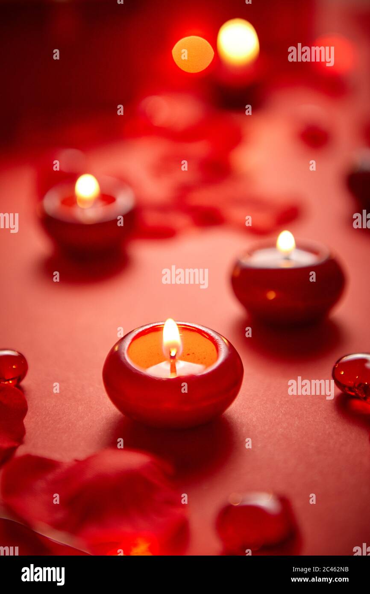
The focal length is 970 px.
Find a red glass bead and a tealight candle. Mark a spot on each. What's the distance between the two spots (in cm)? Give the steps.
Red glass bead: pixel (255, 522), depth ≈ 42.8 cm
Tealight candle: pixel (173, 374), depth ≈ 47.5 cm
Gap in the image plane ≈ 7.2 cm
Depth gap = 47.5 − 42.8 = 4.7 cm
Total distance = √(gap in the image plane² + depth gap²) = √(7.2² + 4.7²) = 8.6 cm
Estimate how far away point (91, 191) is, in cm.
64.7
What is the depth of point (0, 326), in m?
0.578
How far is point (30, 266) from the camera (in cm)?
65.2
